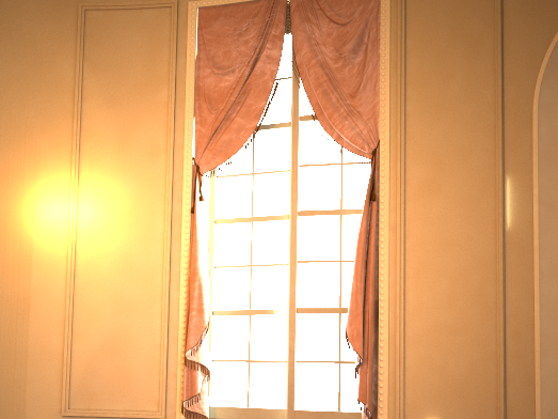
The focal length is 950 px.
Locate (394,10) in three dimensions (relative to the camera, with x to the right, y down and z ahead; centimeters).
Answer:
(69, -119, 585)

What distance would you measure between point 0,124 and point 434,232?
3028 millimetres

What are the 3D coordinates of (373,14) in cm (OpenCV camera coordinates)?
(58, -119, 594)

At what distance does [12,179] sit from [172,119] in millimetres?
1158

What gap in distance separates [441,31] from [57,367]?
10.5ft

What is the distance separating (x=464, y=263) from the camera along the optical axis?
5.25 m

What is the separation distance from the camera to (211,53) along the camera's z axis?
638 centimetres

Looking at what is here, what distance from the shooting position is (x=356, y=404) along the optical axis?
217 inches

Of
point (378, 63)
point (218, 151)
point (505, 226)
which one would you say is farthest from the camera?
point (218, 151)

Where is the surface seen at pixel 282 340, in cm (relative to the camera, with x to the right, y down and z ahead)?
(2, 85, 610)

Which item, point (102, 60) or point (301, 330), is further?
point (102, 60)

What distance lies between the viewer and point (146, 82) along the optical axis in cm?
646

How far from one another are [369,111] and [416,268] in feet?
3.42

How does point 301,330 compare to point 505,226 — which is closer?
point 505,226

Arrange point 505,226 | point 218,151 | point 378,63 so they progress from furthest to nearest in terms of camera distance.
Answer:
1. point 218,151
2. point 378,63
3. point 505,226

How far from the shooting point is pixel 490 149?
524 cm

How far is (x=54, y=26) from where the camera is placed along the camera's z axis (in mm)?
6563

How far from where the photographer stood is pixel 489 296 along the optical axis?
16.7 ft

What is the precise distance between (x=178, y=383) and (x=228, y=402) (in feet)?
1.24

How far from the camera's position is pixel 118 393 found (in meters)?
6.11

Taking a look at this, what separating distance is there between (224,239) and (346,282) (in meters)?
0.96

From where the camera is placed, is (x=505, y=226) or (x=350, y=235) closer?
(x=505, y=226)

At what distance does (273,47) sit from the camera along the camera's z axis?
6.25 metres
